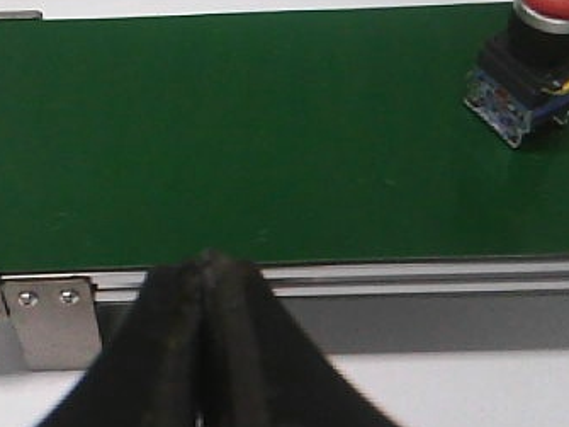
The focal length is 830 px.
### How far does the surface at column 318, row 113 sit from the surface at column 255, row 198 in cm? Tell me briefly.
5.5 cm or so.

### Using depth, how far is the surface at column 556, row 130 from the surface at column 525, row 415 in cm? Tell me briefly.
Just about 11.8 cm.

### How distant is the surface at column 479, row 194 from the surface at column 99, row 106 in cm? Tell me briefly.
Best guess: 16.5 cm.

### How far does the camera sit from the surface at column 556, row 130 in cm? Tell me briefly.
The surface at column 556, row 130 sits about 36.5 cm away.

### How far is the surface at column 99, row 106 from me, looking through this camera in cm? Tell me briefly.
Somewhere near 36.3 cm.

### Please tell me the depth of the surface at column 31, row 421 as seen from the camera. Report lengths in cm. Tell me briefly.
Around 34.7 cm.

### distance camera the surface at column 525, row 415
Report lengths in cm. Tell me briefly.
The depth is 36.4 cm.

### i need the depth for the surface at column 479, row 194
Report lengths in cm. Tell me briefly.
Approximately 34.2 cm.

